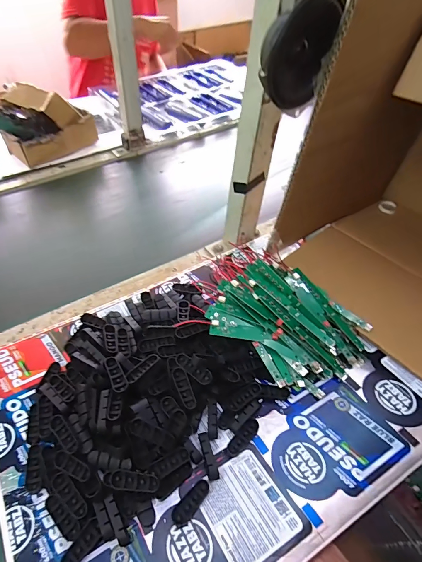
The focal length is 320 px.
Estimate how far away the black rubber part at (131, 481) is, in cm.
32.0
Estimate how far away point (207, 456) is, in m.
0.339
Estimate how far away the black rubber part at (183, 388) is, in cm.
36.4
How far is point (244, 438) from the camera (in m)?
0.356
